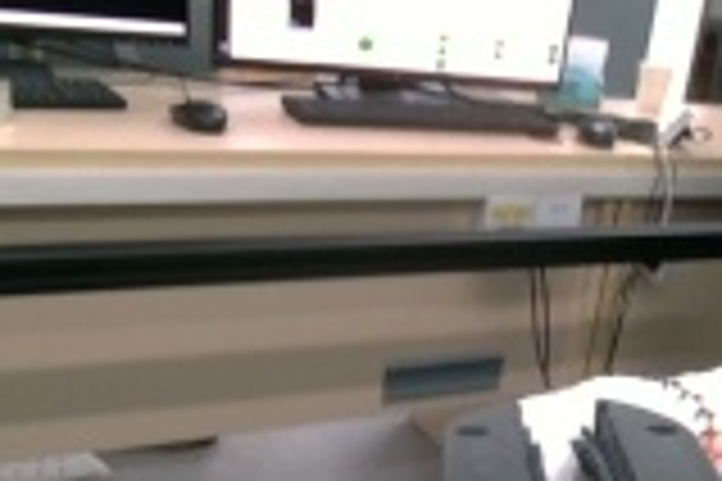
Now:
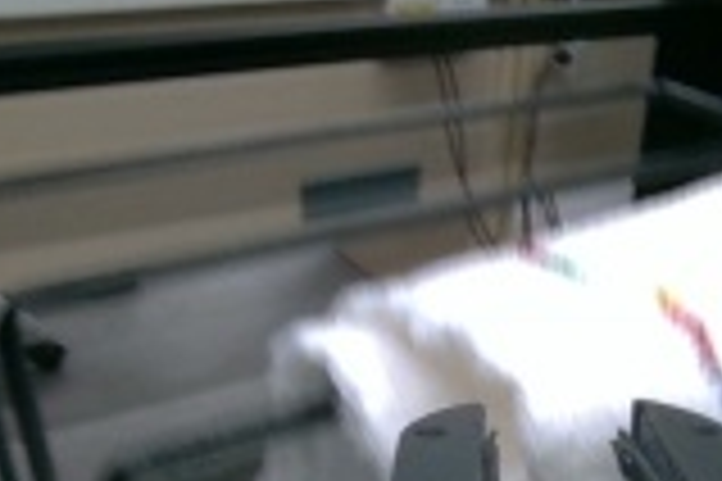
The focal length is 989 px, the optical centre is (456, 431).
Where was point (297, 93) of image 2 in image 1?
[391, 283]
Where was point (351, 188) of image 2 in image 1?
[434, 374]
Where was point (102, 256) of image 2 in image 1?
[185, 425]
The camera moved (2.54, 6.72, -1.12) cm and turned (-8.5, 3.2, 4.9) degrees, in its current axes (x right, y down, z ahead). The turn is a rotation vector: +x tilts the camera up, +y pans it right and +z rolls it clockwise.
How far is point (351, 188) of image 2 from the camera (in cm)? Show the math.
Same point in image 1: (434, 374)
Lens distortion: small
Corrected for the turn = (434, 374) rotated by (8.5, -3.2, -4.9) degrees = (366, 229)
Disparity in y = 229 - 188 = 41 px
Pixels from centre = 229 - 431 = -202 px
Depth = (focal length * move down - pixels from centre * move ahead) / disparity = (989 * 6.72 - (-202) * (-1.12)) / 41 = (6646.08 - 226.24) / 41 = 6419.84 / 41 = 156.6 cm
